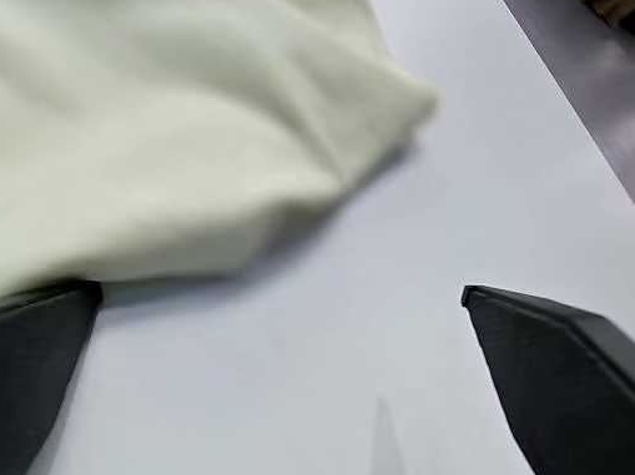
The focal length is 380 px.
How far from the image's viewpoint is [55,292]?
0.261ft

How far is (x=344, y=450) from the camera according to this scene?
0.102 metres

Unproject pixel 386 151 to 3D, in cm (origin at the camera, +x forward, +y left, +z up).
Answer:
(16.4, -2.8, 3.5)

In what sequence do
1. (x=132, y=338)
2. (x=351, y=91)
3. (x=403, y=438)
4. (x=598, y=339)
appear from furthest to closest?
(x=351, y=91), (x=403, y=438), (x=132, y=338), (x=598, y=339)

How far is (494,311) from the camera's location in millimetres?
89

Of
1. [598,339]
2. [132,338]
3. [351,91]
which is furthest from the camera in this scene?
[351,91]

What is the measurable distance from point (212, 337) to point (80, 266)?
0.036 meters

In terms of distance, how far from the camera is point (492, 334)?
3.55 inches

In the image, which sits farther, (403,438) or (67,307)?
(403,438)

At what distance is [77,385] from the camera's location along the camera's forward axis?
0.078m

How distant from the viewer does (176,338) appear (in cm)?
9.2

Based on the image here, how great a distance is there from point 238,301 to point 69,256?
0.043m

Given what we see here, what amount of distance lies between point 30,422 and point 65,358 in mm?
16

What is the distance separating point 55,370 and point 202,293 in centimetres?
3.8

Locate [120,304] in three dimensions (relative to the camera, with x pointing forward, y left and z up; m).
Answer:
(0.089, 0.049, -0.017)

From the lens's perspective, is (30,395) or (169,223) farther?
(169,223)

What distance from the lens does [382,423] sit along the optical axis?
4.42 inches

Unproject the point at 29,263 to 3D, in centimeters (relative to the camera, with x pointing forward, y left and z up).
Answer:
(7.8, 6.3, -0.6)

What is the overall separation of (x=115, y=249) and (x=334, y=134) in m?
0.090

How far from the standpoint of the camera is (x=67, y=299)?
0.080 meters

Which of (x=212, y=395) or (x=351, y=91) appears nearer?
(x=212, y=395)

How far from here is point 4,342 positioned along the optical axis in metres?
0.058

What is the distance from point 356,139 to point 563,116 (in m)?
0.235
